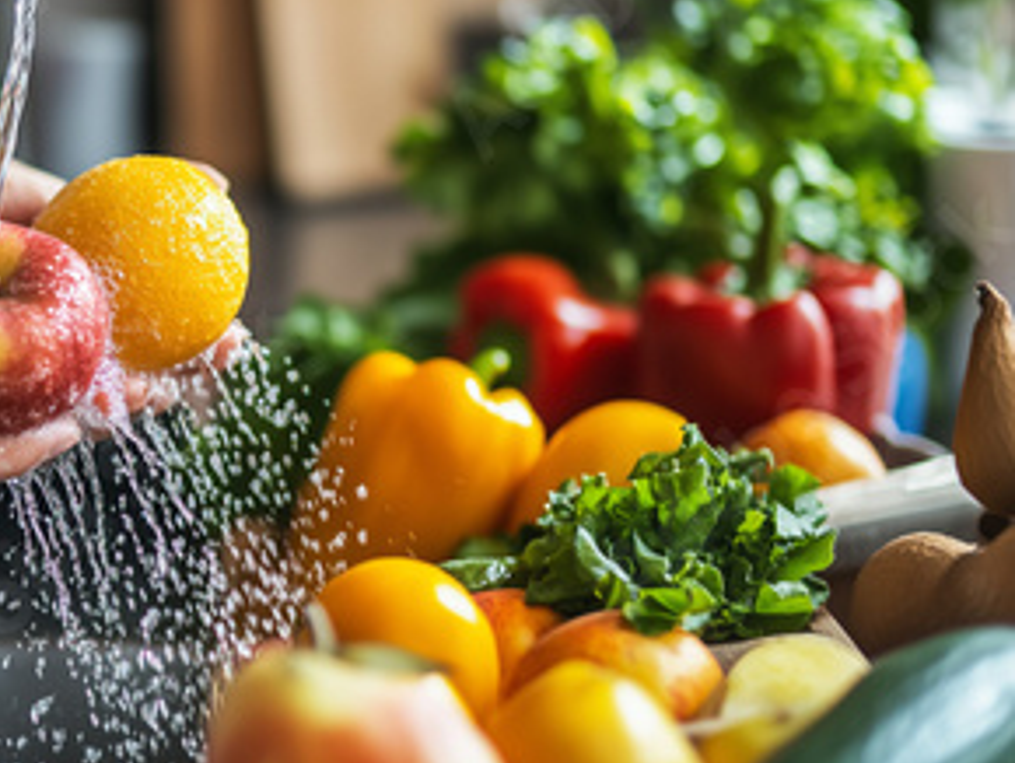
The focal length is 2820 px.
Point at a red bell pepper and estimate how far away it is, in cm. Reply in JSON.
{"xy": [771, 344], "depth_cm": 111.9}
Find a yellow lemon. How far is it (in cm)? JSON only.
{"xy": [155, 253], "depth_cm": 82.7}
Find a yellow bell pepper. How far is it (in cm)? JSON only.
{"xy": [411, 463], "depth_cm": 95.6}
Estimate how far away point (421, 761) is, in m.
0.633
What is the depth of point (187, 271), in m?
0.829
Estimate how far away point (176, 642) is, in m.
0.961
